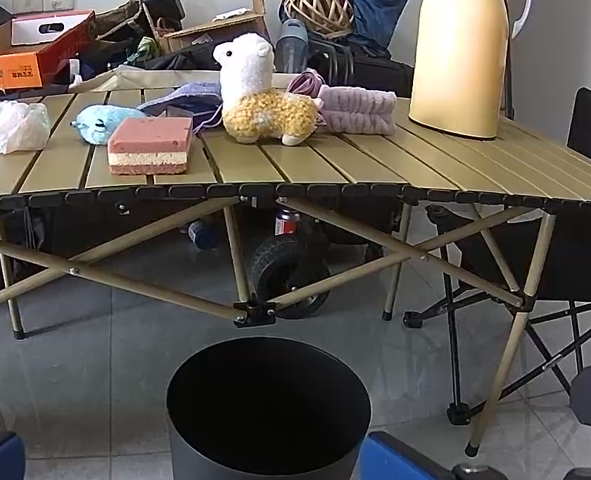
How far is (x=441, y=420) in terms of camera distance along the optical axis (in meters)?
0.916

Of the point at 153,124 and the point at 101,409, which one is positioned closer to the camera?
the point at 153,124

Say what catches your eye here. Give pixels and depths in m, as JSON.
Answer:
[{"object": "slatted folding table", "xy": [409, 168], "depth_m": 0.559}, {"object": "crumpled white plastic bag", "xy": [20, 126], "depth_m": 0.496}, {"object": "black round bin", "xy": [262, 457], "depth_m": 0.687}, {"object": "plush alpaca", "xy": [262, 94], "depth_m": 0.557}, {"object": "yellow thermos jug", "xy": [465, 38], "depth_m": 0.701}]

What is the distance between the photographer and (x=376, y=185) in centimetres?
48.5

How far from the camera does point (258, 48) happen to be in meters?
0.534

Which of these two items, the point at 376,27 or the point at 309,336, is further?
the point at 376,27

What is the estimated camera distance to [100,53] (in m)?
1.000

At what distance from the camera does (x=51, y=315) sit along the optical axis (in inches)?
42.44

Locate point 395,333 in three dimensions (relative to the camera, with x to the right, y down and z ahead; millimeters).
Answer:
(230, 205, 1164)

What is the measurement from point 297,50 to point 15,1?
2.674ft

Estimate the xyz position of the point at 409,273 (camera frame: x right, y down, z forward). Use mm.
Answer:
(314, 85, 1425)

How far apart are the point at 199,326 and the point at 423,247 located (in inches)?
24.50

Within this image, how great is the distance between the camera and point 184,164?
1.521 feet

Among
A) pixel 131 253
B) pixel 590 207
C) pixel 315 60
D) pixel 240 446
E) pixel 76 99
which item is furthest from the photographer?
pixel 131 253

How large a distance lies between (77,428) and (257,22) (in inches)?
35.51

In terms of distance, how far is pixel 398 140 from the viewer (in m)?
0.676

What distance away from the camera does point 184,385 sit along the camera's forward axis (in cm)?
56.3

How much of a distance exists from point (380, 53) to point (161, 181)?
106.6cm
